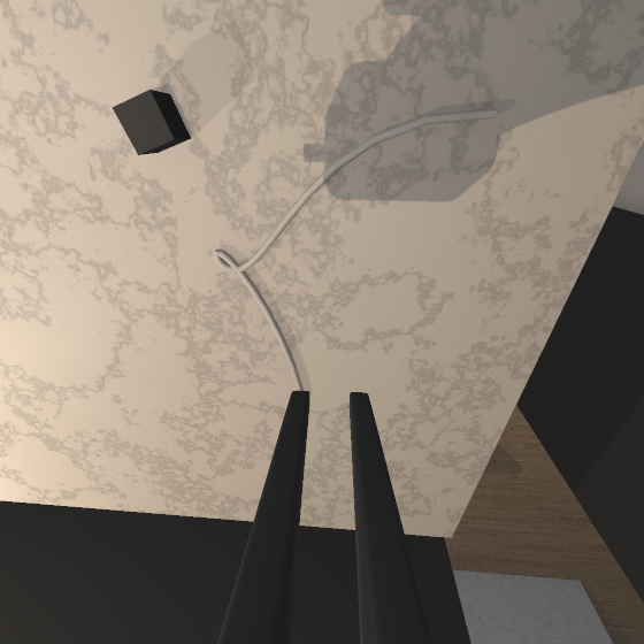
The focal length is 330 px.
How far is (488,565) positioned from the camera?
6.141ft

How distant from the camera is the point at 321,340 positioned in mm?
370

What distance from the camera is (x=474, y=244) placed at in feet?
1.009

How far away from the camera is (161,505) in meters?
0.551

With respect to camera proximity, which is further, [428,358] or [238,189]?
[428,358]

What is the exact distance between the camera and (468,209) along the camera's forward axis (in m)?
0.293

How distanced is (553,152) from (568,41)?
7.1 cm

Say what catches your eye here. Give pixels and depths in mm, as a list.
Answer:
- block [152, 122]: 242 mm

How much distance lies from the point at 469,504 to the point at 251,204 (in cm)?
180.5

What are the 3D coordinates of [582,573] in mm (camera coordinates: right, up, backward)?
(1475, -1423, -1867)

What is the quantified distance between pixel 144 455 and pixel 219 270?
33.4cm

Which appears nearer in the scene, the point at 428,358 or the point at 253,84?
the point at 253,84

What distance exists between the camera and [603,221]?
292 mm

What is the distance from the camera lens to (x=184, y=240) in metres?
0.319

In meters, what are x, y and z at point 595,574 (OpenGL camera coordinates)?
(1.547, -1.430, -1.866)

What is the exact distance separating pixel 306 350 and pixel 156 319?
17.0 centimetres

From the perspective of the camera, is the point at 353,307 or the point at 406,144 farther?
the point at 353,307

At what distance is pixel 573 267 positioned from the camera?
1.030ft
